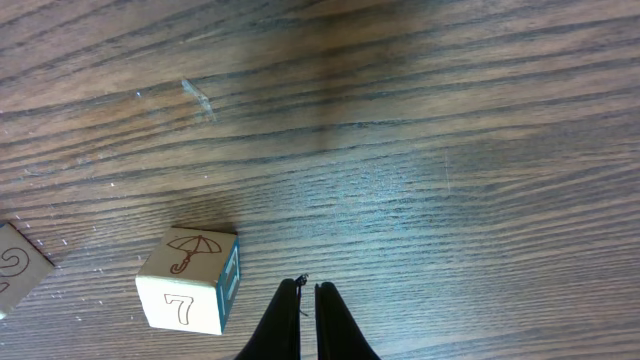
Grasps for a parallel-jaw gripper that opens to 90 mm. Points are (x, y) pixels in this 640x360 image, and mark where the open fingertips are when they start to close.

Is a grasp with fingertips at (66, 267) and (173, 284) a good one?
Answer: No

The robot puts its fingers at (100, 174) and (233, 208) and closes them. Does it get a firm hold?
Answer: No

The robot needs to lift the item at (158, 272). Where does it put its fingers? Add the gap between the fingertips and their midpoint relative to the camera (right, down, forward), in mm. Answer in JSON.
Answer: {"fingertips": [[144, 259], [261, 270]], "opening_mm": 53, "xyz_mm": [-51, 38, 143]}

